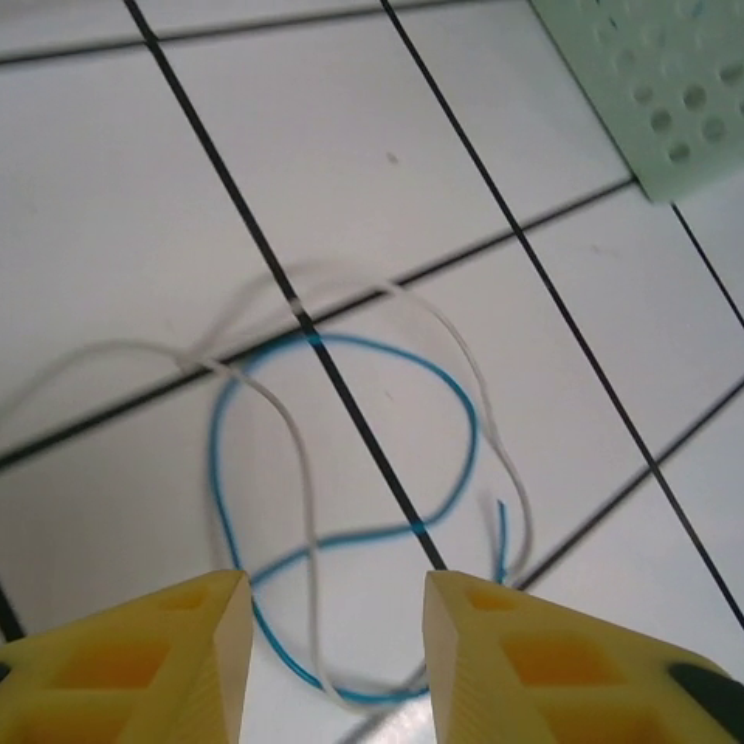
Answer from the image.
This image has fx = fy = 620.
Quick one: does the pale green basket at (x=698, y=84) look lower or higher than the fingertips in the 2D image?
higher

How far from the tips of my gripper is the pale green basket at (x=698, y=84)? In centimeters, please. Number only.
24.4

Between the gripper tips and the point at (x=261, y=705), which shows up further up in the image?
the gripper tips

